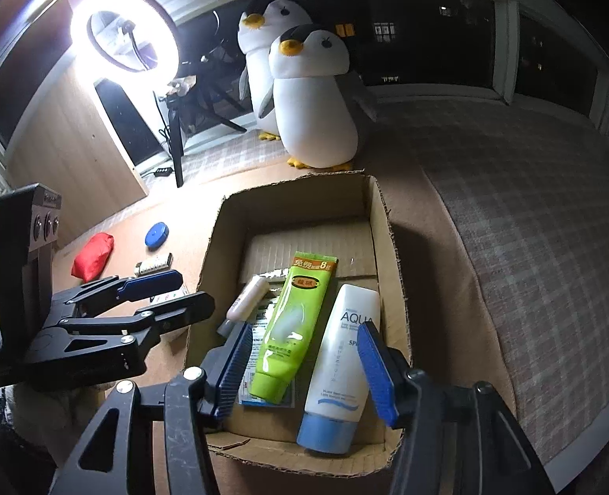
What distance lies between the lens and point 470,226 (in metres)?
0.247

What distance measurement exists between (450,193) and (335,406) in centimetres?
29.0

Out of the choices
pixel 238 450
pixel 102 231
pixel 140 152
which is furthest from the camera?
pixel 140 152

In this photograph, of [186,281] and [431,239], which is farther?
[186,281]

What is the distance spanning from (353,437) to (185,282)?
275 millimetres

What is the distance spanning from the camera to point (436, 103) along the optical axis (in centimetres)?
42.7

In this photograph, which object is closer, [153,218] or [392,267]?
[392,267]

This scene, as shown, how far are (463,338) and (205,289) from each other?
0.832 feet

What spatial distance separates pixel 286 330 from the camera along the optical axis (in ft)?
0.675

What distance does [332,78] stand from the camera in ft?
0.765

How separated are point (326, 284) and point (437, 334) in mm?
120

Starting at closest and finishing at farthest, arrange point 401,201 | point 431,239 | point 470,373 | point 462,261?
point 470,373, point 462,261, point 431,239, point 401,201

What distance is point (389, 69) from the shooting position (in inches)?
17.26

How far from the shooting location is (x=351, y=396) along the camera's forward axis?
15.4cm

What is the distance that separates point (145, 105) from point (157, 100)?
0.031 m

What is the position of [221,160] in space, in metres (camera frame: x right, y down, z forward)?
(-0.171, -0.181, 0.460)

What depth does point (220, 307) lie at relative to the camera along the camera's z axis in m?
0.232

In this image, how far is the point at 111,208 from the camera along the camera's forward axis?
19.16 inches

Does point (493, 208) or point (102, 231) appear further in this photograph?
point (102, 231)

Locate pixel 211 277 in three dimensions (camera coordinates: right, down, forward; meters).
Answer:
(-0.093, 0.029, 0.229)

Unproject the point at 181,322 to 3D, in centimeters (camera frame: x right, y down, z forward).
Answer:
(-7.6, 4.5, 13.1)

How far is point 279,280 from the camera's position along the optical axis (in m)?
0.260

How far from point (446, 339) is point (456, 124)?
414 millimetres
